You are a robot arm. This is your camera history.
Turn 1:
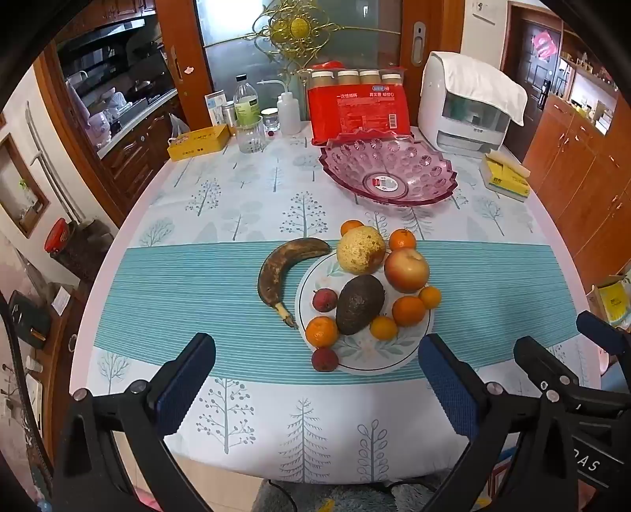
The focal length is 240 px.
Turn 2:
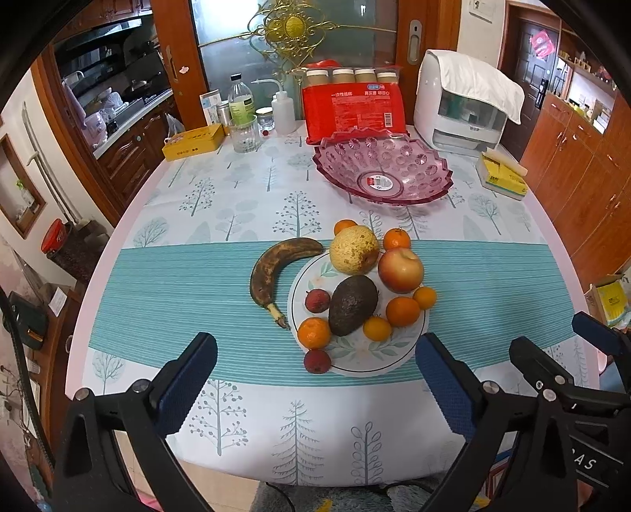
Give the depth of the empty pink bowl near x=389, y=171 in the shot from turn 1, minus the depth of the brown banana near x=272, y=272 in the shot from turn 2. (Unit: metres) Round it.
0.16 m.
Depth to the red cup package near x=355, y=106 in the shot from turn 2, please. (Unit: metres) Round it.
0.51 m.
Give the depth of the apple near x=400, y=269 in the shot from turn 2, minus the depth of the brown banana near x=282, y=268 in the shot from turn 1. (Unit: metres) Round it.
-0.05 m.
